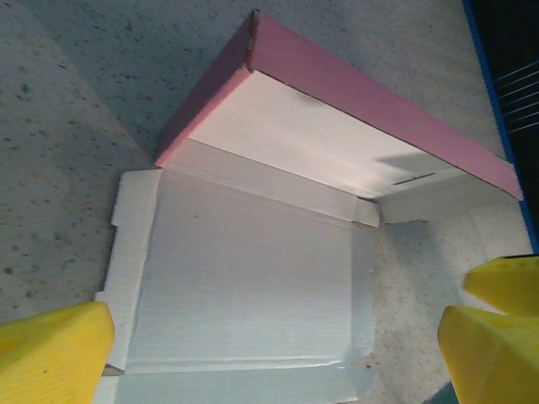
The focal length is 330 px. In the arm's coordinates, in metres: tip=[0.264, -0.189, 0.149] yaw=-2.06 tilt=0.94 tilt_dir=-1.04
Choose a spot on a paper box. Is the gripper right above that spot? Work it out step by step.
Paper box: at (237, 294)
Going straight down, the gripper lands at: (143, 308)
Error right in the image: about 0.064 m
Error up in the image: about 0.009 m
Image right, in the arm's axes = (cos(yaw), sin(yaw)) = (cos(-2.06), sin(-2.06)) = (-0.470, -0.883)
Image up, in the arm's axes = (-sin(yaw), cos(yaw)) = (0.883, -0.470)
Move = error right * image right + error up * image up = 0.064 * (-0.470, -0.883) + 0.009 * (0.883, -0.470) = (-0.022, -0.061) m
New position = tip + move = (0.264, -0.189) + (-0.022, -0.061) = (0.242, -0.250) m
Distance to move = sqrt((-0.022)^2 + (-0.061)^2) = 0.065 m
Lined up (within 0.02 m)? 0.065 >= 0.02, so no
